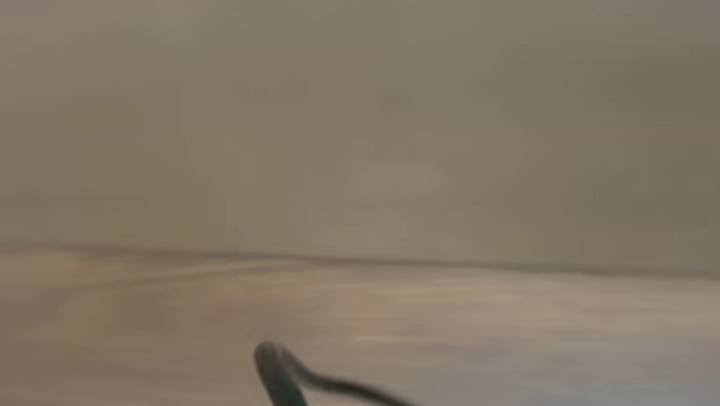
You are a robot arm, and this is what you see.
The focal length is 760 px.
Prompt: Quick one: depth of the surface at [168, 57]?
Response: about 52.8cm

Prompt: How far away does the surface at [609, 390] sit from the point where this was shot?
Response: about 54.1cm

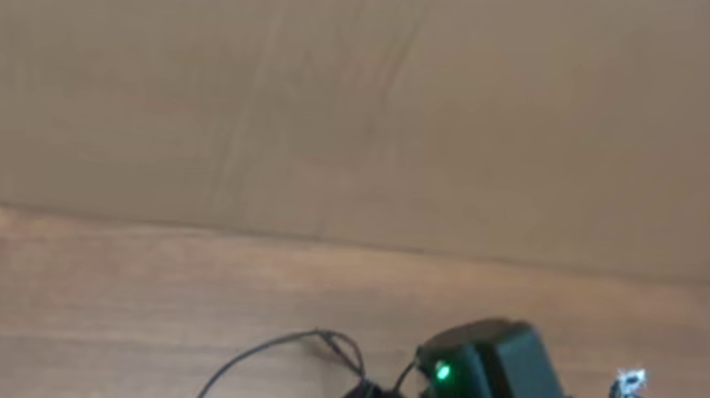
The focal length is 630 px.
Prompt: Quick one: depth of the surface at [295, 76]?
Response: about 62.9cm

Prompt: How far away does the surface at [55, 329] sit from the point where this was shot?
Response: about 60.9cm

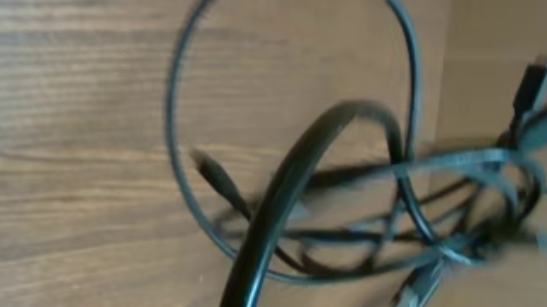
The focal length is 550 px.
Prompt: Quick one: depth of the surface at [338, 294]?
Response: about 82.6cm

Prompt: How far away does the surface at [12, 265] sit from the point where this was shot?
Response: about 39.6cm

